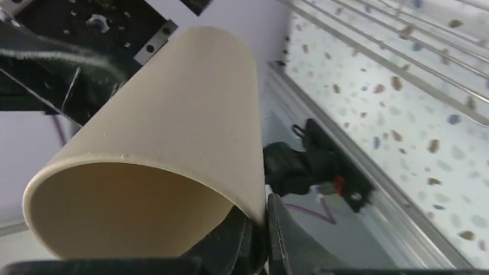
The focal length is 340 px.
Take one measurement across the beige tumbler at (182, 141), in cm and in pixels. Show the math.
Actual size ≈ 7.3 cm
Opposite edges: (61, 150), (259, 136)
Size in the image = √((259 − 61)² + (150 − 136)²) = 198 px
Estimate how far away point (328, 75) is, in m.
0.596
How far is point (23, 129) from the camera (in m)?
0.629
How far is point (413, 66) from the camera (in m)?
0.429
